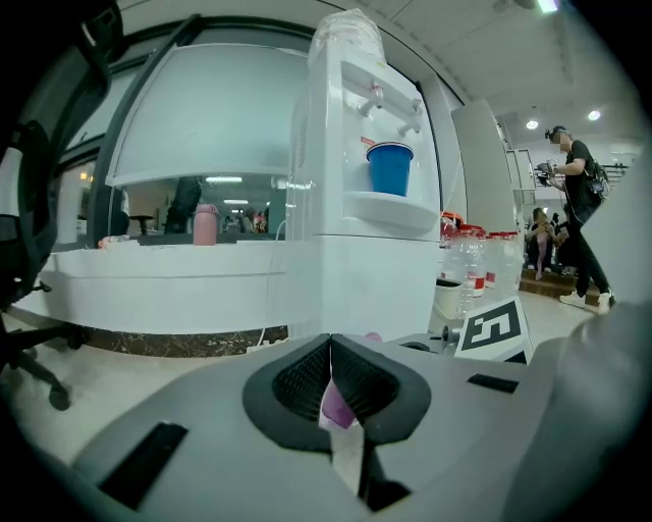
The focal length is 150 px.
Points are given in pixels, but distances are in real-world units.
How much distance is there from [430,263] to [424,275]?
3.2 cm

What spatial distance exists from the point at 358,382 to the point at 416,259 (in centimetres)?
25.4

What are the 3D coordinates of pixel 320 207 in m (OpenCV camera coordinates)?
(-0.009, -0.067, 0.188)

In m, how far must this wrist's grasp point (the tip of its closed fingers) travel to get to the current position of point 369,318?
0.140

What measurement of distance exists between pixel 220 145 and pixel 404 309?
1.075m

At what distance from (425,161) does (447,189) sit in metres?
1.340

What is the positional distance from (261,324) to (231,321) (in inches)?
3.85

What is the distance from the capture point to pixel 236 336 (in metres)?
0.441

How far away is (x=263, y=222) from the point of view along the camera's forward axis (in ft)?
3.000

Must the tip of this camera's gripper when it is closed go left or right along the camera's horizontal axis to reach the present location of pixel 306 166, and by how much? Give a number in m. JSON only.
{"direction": "left", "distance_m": 0.045}

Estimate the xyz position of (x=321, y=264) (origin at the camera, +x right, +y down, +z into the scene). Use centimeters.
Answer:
(-0.7, 0.5, 19.2)

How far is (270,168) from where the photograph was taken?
29.26 inches

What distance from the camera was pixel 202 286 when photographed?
1.275 feet

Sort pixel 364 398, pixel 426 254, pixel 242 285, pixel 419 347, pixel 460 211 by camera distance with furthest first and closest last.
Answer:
pixel 460 211 > pixel 242 285 > pixel 426 254 > pixel 419 347 > pixel 364 398

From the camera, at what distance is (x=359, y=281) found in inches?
8.45

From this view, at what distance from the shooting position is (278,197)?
0.896 meters

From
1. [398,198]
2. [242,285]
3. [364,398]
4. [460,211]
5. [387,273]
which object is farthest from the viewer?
[460,211]

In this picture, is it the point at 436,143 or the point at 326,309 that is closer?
the point at 326,309

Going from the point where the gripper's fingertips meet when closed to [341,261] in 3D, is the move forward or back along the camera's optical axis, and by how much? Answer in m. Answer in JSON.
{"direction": "forward", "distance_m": 0.090}

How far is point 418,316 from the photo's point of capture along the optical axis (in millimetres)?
292

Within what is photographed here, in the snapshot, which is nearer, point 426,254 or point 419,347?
point 419,347

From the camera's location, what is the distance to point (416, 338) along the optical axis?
0.578 ft

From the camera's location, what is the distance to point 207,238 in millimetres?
422

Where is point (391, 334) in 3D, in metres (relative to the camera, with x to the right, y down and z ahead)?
(0.121, 0.140, 0.260)

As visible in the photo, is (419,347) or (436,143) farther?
(436,143)

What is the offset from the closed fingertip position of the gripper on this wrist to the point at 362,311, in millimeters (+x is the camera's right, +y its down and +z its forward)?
(45, 24, 113)

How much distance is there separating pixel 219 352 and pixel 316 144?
63.7cm
